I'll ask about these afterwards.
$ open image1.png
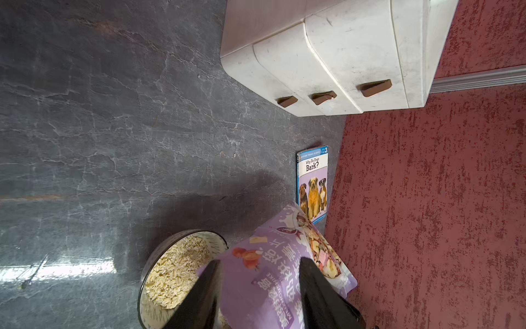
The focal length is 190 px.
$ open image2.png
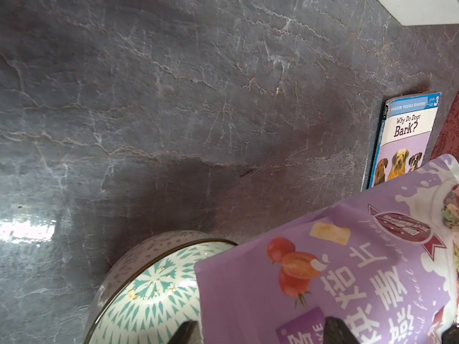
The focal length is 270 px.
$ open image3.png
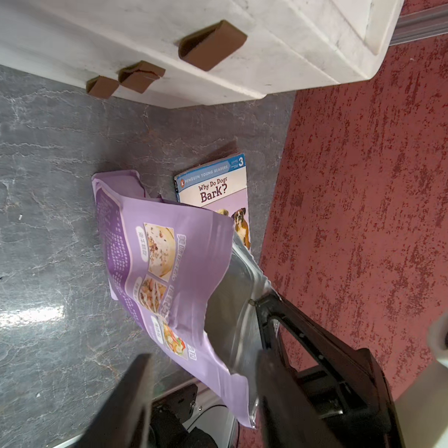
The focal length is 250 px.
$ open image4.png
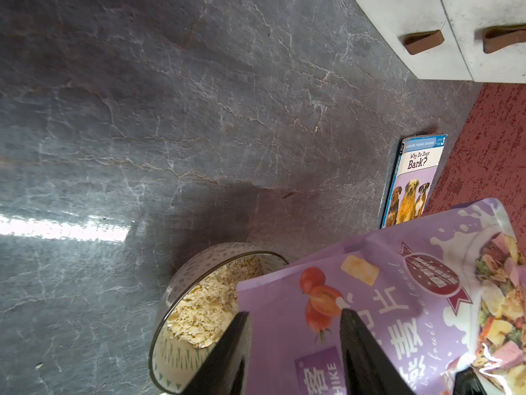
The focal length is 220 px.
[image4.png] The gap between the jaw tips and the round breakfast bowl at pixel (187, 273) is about 93 mm.
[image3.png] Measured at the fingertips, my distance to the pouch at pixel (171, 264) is 96 mm.
